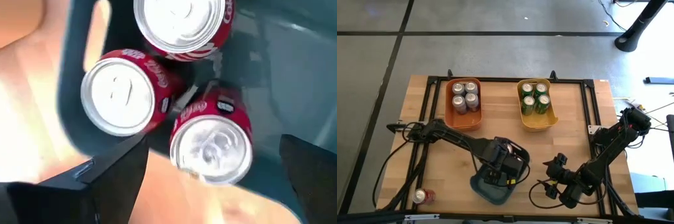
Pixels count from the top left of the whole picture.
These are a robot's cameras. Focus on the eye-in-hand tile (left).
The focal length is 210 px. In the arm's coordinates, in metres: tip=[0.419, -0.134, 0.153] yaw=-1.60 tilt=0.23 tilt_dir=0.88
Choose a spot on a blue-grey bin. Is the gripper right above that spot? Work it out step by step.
Blue-grey bin: pixel (304, 65)
Where the gripper would land: (211, 127)
Error right in the image ≈ 0.092 m
Error up in the image ≈ 0.038 m
Image right, in the arm's axes = (cos(yaw), sin(yaw)) = (cos(-1.60), sin(-1.60)) = (-0.029, -1.000)
Image up, in the arm's axes = (-sin(yaw), cos(yaw)) = (1.000, -0.029)
Move = error right · image right + error up · image up = 0.092 · (-0.029, -1.000) + 0.038 · (1.000, -0.029) = (0.035, -0.093) m
Target = tip + move = (0.419, -0.134) + (0.035, -0.093) = (0.454, -0.227) m
Distance to move = √(0.035² + (-0.093)²) = 0.099 m
Lined up (within 0.02 m)? 0.099 ≥ 0.02, so no
